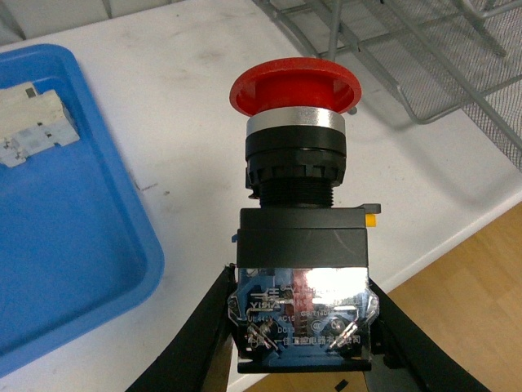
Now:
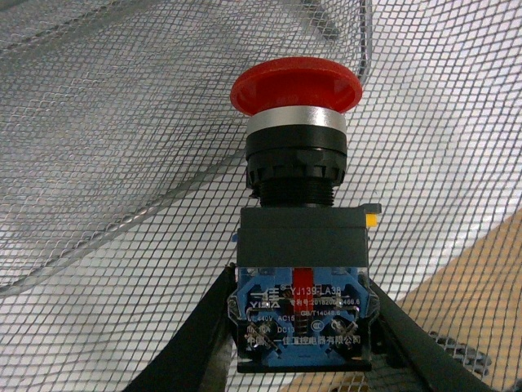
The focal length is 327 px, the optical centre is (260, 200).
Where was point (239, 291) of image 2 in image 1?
on the gripper
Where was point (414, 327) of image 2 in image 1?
on the gripper
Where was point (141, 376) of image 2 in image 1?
on the gripper
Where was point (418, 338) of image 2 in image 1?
on the gripper
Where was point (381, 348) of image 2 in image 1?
on the gripper
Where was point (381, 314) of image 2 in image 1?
on the gripper
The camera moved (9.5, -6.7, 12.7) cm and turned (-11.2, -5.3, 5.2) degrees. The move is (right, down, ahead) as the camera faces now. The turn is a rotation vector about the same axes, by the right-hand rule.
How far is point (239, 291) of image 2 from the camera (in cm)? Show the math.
Match in image 1: it moves with the camera, so can't triangulate
Depth by eye ≈ 8.0 cm
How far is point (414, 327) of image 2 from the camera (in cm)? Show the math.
Match in image 1: it moves with the camera, so can't triangulate
Depth by eye ≈ 7.5 cm
